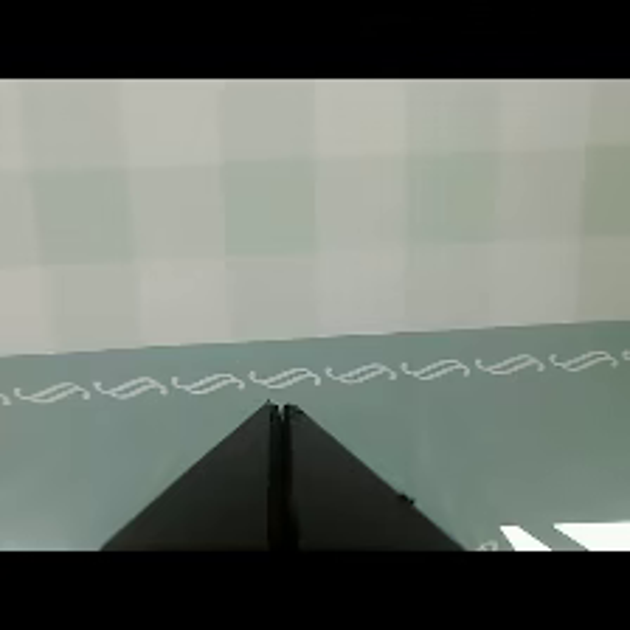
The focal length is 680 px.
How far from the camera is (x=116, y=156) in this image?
0.28 m

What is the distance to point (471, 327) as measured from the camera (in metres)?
0.31

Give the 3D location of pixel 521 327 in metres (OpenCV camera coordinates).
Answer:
(0.104, 0.001, 0.309)

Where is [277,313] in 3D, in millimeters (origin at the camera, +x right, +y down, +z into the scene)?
(-7, -6, 302)

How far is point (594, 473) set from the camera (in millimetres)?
328

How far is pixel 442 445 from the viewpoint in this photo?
32.1 centimetres

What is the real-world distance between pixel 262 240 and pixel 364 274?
4.7 centimetres

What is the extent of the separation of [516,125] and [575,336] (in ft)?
0.33

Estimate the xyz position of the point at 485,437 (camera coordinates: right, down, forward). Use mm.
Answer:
(91, 53, 321)

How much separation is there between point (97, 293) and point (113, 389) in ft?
0.15

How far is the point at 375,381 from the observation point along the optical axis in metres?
0.31

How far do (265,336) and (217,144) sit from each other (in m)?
0.09

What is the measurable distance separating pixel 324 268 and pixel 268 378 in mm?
56

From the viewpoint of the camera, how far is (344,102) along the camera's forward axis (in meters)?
0.28

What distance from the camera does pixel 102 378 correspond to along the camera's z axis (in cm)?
30.5

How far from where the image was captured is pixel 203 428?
0.31 meters

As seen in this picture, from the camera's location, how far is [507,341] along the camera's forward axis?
0.31m

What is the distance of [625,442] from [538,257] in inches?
4.07
